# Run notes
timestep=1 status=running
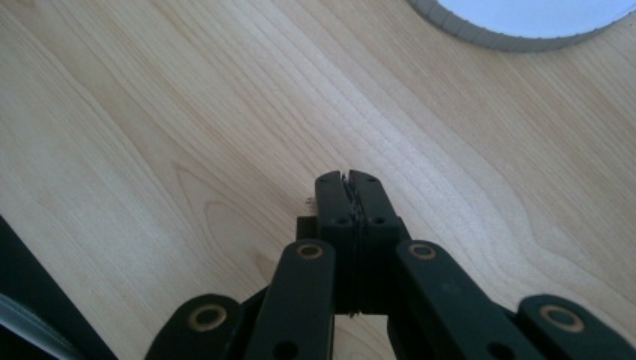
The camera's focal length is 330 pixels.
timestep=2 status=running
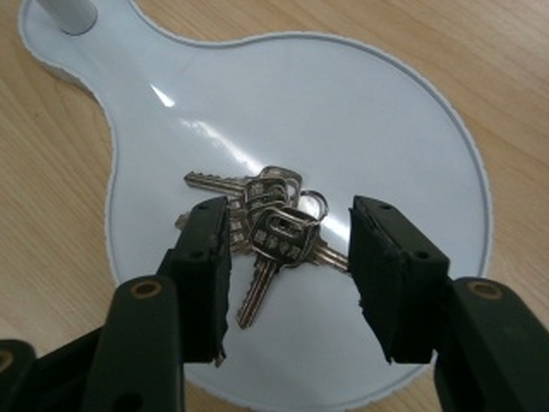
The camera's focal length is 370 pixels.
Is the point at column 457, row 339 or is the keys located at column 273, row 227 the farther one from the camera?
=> keys located at column 273, row 227
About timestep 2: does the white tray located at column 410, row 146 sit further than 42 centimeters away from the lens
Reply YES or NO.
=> NO.
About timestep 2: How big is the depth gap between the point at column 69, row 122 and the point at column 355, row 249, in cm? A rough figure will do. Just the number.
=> 9
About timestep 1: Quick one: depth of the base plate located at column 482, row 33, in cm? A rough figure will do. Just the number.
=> 18
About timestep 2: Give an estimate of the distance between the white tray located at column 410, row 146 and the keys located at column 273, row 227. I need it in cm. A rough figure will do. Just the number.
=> 7
